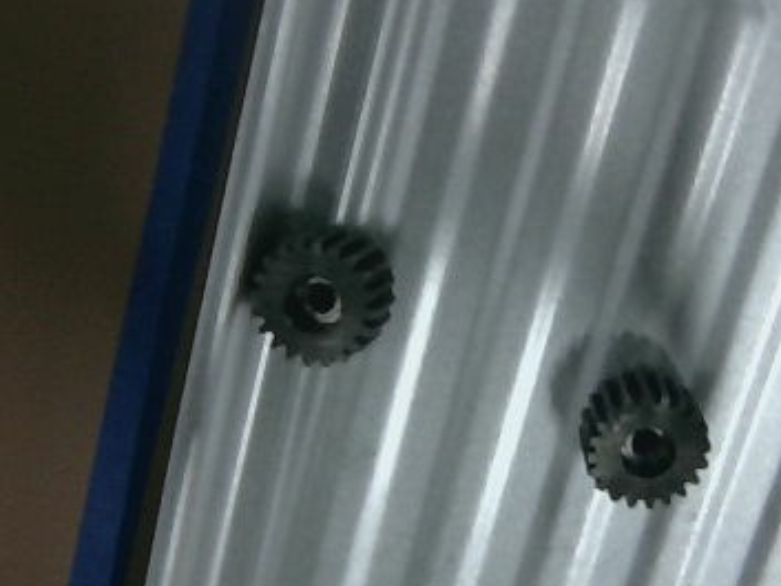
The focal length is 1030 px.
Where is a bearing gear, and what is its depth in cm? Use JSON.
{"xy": [642, 425], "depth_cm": 17.1}
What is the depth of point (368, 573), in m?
0.190
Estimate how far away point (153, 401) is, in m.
0.184
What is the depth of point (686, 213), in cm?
17.4
